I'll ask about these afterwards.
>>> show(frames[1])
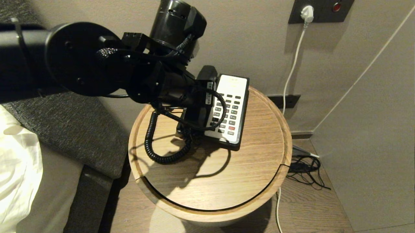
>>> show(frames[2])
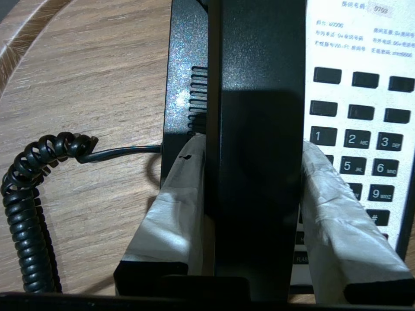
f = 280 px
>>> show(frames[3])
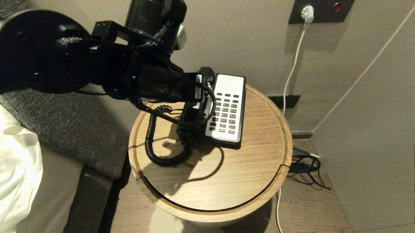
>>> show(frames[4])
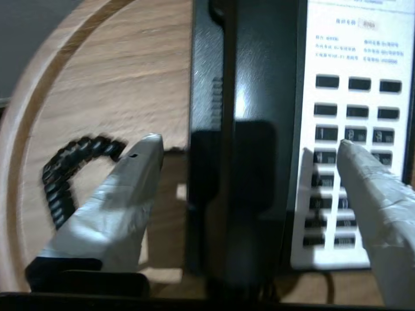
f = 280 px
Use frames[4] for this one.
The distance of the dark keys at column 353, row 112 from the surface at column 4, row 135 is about two hundred thirty-nine millimetres.
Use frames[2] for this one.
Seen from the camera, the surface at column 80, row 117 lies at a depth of one hundred ninety-eight millimetres.
